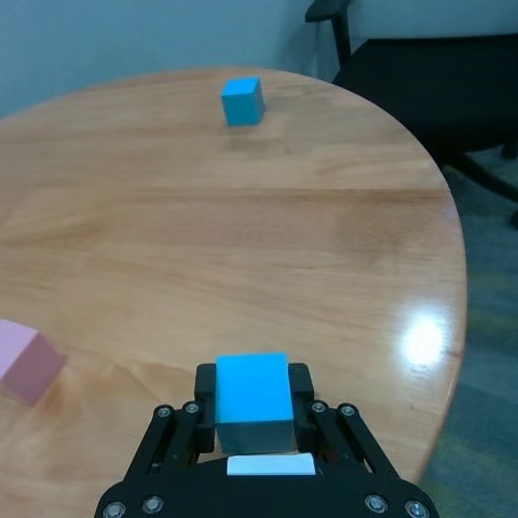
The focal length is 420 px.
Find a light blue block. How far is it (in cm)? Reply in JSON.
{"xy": [243, 97], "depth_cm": 36.3}
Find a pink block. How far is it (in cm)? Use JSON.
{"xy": [17, 362], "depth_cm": 21.0}
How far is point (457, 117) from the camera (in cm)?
88.7
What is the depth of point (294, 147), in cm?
34.0
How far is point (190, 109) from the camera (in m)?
0.430
